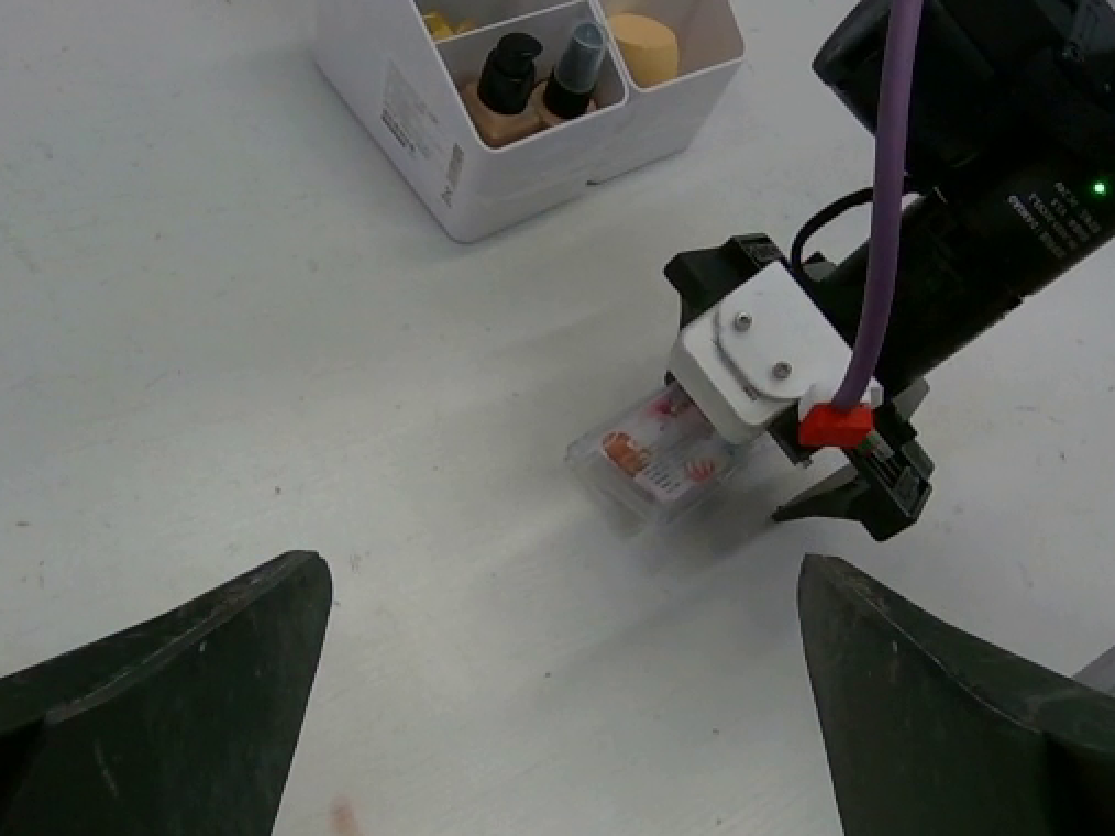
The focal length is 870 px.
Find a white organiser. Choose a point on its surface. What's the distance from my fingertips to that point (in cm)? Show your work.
Where the fingertips would meet: at (559, 572), depth: about 14.9 cm
White organiser: at (399, 80), depth: about 40.7 cm
Ahead = object depth - fingertip depth = 40.7 - 14.9 = 25.8 cm
Right of the fingertips: about -8.5 cm
Down from the fingertips: about -20.4 cm
Distance = sqrt(ahead^2 + right^2 + down^2) = sqrt(25.8^2 + (-8.5)^2 + (-20.4)^2) = 34.0 cm
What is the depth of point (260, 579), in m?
0.128
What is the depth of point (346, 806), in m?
0.328
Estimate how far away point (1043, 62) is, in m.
0.259
